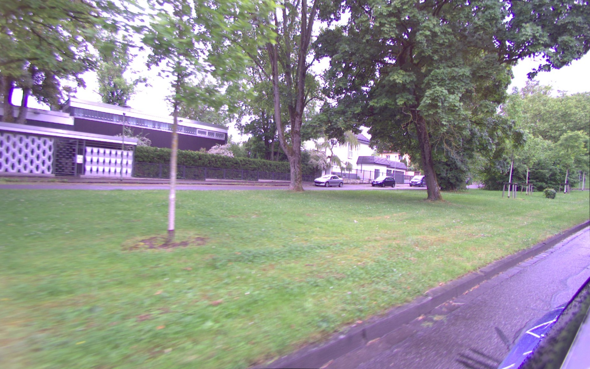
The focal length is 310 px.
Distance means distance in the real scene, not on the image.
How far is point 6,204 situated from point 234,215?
5700 mm

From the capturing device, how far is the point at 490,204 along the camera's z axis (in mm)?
14920

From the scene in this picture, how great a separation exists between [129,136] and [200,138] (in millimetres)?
7833

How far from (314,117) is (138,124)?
23.0 m

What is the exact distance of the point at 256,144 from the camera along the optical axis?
38.2 meters

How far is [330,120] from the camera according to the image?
13.6 meters

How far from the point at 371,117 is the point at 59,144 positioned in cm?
2297

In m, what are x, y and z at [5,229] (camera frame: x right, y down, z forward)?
(-4.95, 0.81, 5.28)

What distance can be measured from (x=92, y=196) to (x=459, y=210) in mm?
13561

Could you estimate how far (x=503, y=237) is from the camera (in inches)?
281

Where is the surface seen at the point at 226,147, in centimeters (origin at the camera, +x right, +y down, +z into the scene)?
(-673, -343, 3204)

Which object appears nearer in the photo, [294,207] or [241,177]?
[294,207]

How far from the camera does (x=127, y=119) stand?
2913cm

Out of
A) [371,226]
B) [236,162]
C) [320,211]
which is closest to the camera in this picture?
[371,226]

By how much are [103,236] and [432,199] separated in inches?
572

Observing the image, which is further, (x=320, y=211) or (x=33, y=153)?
(x=33, y=153)

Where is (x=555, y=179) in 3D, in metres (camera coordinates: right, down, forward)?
(31.42, -0.20, 36.30)

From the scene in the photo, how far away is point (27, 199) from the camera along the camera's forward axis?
8.51 m

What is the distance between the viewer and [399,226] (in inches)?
315

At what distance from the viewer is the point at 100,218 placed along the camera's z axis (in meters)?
6.75

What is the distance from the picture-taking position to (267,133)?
35206 millimetres

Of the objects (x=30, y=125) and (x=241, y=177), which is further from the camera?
(x=241, y=177)

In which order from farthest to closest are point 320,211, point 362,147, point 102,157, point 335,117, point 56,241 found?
point 362,147 → point 102,157 → point 335,117 → point 320,211 → point 56,241
